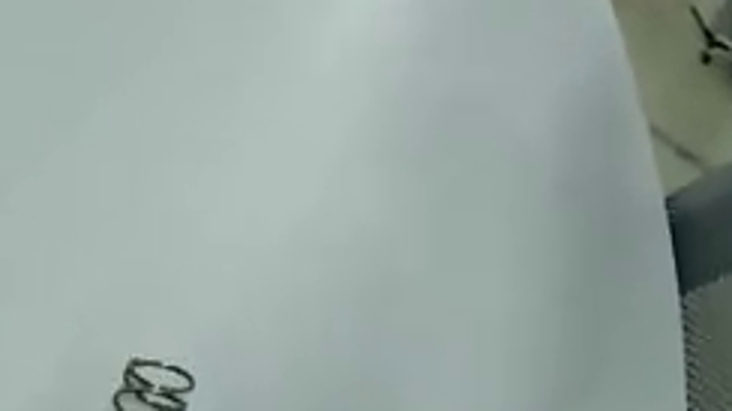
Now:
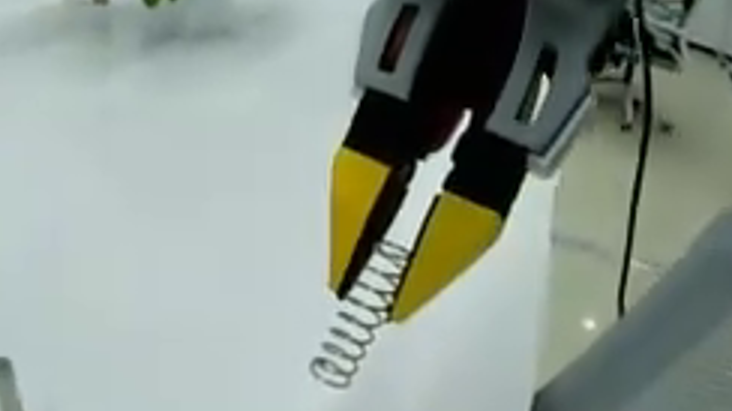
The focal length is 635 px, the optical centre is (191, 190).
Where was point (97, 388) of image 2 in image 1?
[53, 161]
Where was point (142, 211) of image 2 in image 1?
out of view
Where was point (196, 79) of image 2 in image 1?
out of view
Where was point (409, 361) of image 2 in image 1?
[526, 143]
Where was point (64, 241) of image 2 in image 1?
out of view
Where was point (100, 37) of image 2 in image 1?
out of view
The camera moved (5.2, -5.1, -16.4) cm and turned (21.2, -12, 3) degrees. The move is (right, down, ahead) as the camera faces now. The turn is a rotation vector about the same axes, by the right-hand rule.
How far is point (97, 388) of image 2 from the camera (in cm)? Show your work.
Match in image 1: (53, 161)
Lens distortion: too large to triangulate
Depth by eye ≈ 33.8 cm
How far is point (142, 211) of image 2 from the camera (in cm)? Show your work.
Match in image 1: out of view, so can't triangulate
Depth by eye ≈ 49.8 cm
